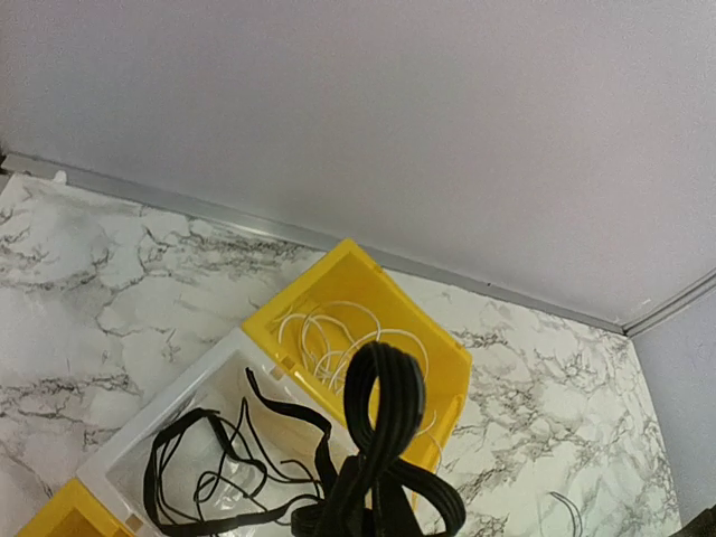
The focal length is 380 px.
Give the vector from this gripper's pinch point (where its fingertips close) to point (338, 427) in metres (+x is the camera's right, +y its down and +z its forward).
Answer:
(-0.016, 0.033, 0.110)

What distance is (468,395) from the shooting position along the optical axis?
37.7 centimetres

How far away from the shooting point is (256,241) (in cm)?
34.4

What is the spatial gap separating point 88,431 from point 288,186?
0.268 meters

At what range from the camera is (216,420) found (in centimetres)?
23.4

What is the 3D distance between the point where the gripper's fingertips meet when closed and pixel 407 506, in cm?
2.7

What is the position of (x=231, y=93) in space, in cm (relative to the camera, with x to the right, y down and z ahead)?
(-10.4, -14.2, 25.8)

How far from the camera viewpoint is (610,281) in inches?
22.16

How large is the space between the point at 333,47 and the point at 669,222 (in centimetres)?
52.5

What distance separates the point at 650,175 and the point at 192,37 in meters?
0.491

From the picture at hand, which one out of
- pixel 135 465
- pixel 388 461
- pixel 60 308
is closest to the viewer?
pixel 388 461

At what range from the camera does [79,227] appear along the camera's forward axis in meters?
0.251

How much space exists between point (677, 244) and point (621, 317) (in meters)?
0.272

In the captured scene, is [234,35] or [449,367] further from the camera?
[449,367]

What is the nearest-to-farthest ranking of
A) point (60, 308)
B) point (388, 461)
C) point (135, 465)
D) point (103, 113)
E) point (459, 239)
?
1. point (388, 461)
2. point (135, 465)
3. point (60, 308)
4. point (103, 113)
5. point (459, 239)

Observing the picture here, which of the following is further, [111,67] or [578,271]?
[578,271]

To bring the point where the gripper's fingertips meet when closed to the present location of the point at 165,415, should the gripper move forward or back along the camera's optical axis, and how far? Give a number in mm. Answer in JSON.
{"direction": "forward", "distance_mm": 70}

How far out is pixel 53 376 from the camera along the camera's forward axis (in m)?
0.189

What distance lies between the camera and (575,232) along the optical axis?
0.440 m

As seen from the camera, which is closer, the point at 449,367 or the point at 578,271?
the point at 449,367

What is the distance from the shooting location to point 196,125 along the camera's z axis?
0.911 ft

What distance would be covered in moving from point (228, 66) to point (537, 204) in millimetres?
342

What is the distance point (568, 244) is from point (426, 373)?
0.299 m

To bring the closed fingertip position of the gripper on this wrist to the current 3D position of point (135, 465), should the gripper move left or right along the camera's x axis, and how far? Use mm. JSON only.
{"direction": "left", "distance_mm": 115}

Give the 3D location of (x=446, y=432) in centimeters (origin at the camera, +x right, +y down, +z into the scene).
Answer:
(6.8, 12.9, 29.0)

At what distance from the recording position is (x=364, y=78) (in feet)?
0.858

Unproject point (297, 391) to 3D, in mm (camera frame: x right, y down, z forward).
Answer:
(-38, 64, 203)
